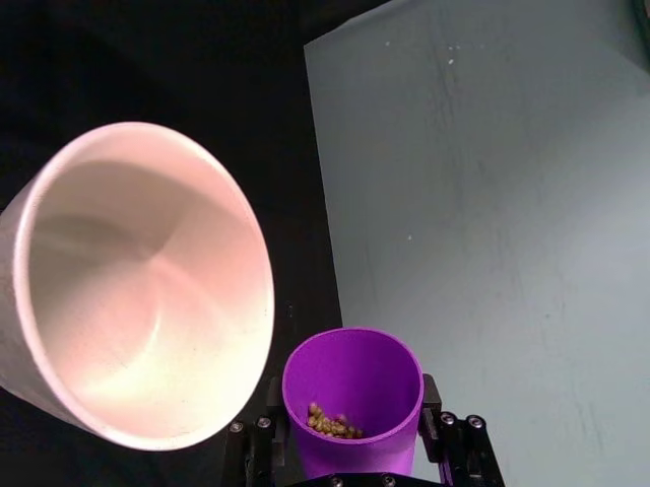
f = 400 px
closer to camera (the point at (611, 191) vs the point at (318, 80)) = point at (611, 191)
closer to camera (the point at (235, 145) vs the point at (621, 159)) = point at (235, 145)
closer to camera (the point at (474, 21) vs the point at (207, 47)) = point at (207, 47)
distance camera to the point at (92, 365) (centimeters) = 19.5
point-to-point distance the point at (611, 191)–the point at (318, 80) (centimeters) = 59.6
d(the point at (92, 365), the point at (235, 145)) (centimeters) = 22.5
